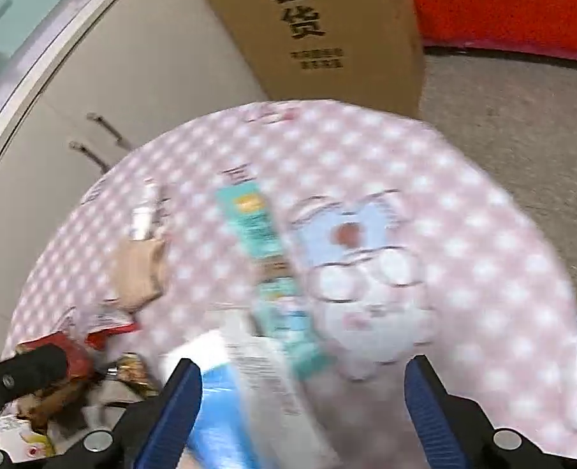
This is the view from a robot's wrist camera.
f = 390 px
**Judge whether the white box located at 282,400 lies more than 16 cm away from the camera. Write 1 for yes and 0 for no.**
1

**Find the depth of the red bench located at 518,18.**
Approx. 93.1 cm.

**How far away does the pink checked cloth located at 429,177 sit from the point where this was shot?**
Approx. 26.1 cm.

**Nearer to camera: the teal packet located at 257,228, or the blue-and-white carton located at 231,432?**
The blue-and-white carton.

**From the camera, how far is the tan scrap located at 139,273?**
Approx. 31.6 cm.

